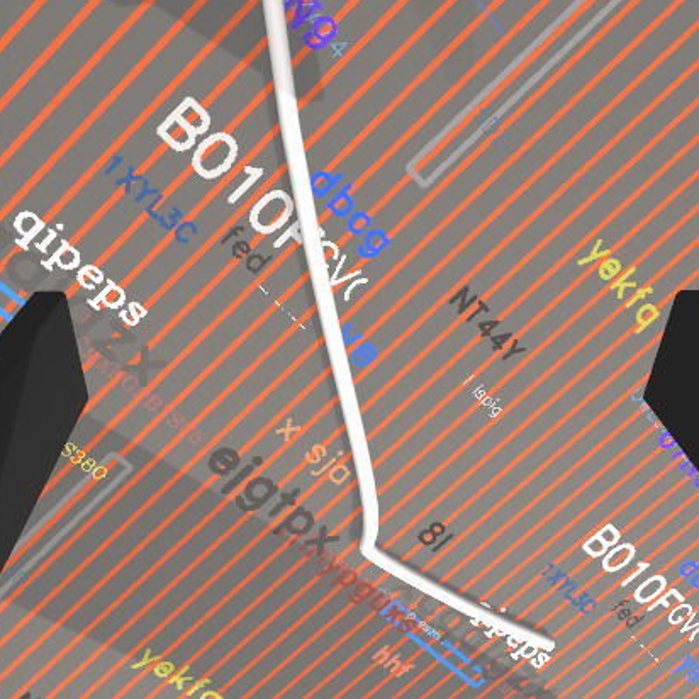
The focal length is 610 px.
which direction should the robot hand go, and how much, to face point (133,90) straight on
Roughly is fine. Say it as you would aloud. Left by fifty-three millimetres, then up by thirty-two millimetres.
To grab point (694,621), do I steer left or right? Right.
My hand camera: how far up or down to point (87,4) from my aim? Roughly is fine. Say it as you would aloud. Up by fifty millimetres.
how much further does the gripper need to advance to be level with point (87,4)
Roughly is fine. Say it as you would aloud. Sixty-eight millimetres.
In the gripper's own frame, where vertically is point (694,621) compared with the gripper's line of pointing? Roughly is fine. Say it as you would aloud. Down by one hundred fifty-two millimetres.
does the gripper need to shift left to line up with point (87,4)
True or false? True.
